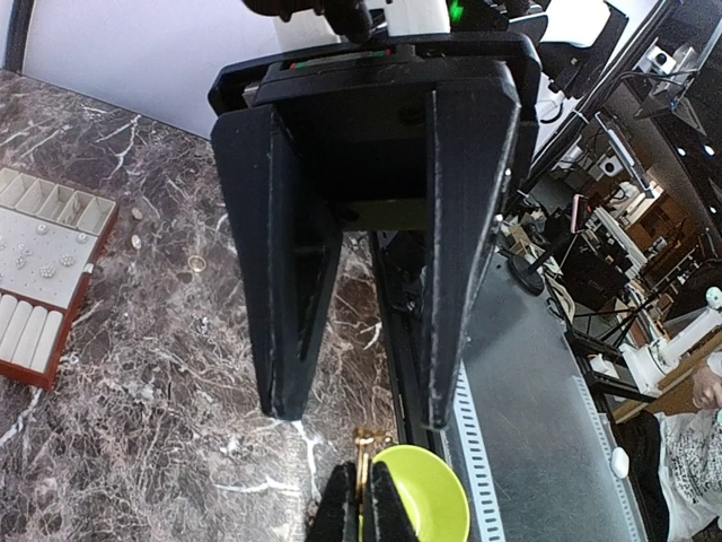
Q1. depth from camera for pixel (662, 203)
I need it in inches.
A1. 135

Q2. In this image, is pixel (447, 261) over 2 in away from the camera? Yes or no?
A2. yes

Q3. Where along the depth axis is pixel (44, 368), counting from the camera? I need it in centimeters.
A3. 21

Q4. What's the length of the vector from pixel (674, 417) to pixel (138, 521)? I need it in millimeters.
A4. 1072

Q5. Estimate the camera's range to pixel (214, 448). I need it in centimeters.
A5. 27

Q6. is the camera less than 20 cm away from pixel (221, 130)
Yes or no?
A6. yes

